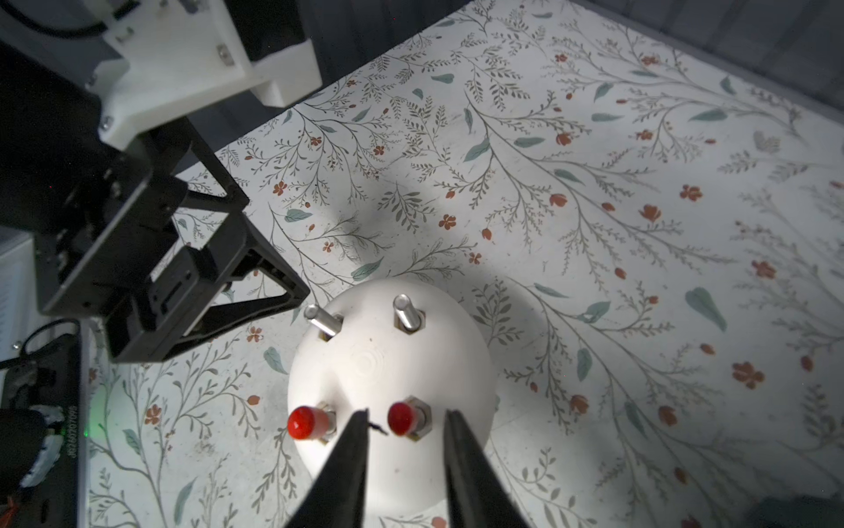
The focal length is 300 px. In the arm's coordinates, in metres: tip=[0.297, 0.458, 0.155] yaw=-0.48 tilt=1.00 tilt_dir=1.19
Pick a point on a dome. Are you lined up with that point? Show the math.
Dome: at (392, 365)
Spot straight below the gripper: (441, 437)
Offset right in the picture ≈ -0.012 m
Offset up in the picture ≈ 0.024 m
Picture right, in the arm's axes = (cos(yaw), sin(yaw)) = (cos(-0.48), sin(-0.48)) = (0.887, -0.462)
Picture up, in the arm's axes = (-sin(yaw), cos(yaw)) = (0.462, 0.887)
Move = offset right × picture right + offset up × picture up = -0.012 × (0.887, -0.462) + 0.024 × (0.462, 0.887) = (0.000, 0.027) m
Target = tip + move = (0.297, 0.458) + (0.000, 0.027) = (0.297, 0.485) m
Distance to move = √(0.000² + 0.027²) = 0.027 m
Lined up (within 0.02 m)? 0.027 ≥ 0.02, so no
